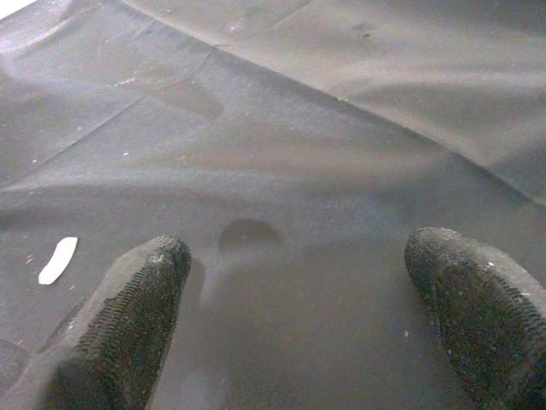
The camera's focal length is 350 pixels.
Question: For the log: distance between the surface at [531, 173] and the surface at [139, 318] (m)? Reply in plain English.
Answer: About 0.127m, straight-line.

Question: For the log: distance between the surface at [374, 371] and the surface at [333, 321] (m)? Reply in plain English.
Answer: About 0.017m, straight-line.

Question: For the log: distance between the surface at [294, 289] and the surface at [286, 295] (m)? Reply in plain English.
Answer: About 0.003m, straight-line.

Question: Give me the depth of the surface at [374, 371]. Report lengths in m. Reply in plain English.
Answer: 0.093m.

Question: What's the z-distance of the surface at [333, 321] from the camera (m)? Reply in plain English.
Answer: About 0.102m from the camera.

